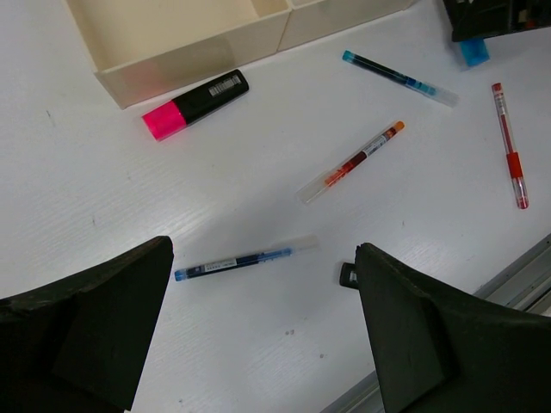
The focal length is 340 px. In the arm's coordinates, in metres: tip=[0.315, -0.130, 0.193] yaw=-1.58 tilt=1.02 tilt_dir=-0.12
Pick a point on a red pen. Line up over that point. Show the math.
Red pen: pixel (513, 161)
Going straight down, the gripper lands at: (235, 249)
Error right in the picture ~ 0.316 m
Error up in the picture ~ 0.103 m
Picture right, in the arm's axes = (cos(yaw), sin(yaw)) = (cos(-1.58), sin(-1.58)) = (-0.009, -1.000)
Picture up, in the arm's axes = (-sin(yaw), cos(yaw)) = (1.000, -0.009)
Move = error right * picture right + error up * picture up = 0.316 * (-0.009, -1.000) + 0.103 * (1.000, -0.009) = (0.100, -0.317) m
New position = tip + move = (0.315, -0.130) + (0.100, -0.317) = (0.415, -0.447) m
Length of the move = sqrt(0.100**2 + (-0.317)**2) = 0.332 m
Lined up before moving (within 0.02 m)? 0.332 >= 0.02, so no
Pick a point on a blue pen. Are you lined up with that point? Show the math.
Blue pen: pixel (289, 249)
Going straight down, the gripper lands at: (235, 249)
Error right in the picture ~ 0.053 m
Error up in the picture ~ 0.000 m
Picture right, in the arm's axes = (cos(yaw), sin(yaw)) = (cos(-1.58), sin(-1.58)) = (-0.009, -1.000)
Picture up, in the arm's axes = (-sin(yaw), cos(yaw)) = (1.000, -0.009)
Move = error right * picture right + error up * picture up = 0.053 * (-0.009, -1.000) + 0.000 * (1.000, -0.009) = (0.000, -0.053) m
New position = tip + move = (0.315, -0.130) + (0.000, -0.053) = (0.315, -0.183) m
Length of the move = sqrt(0.000**2 + (-0.053)**2) = 0.053 m
Lined up (within 0.02 m)? 0.053 >= 0.02, so no
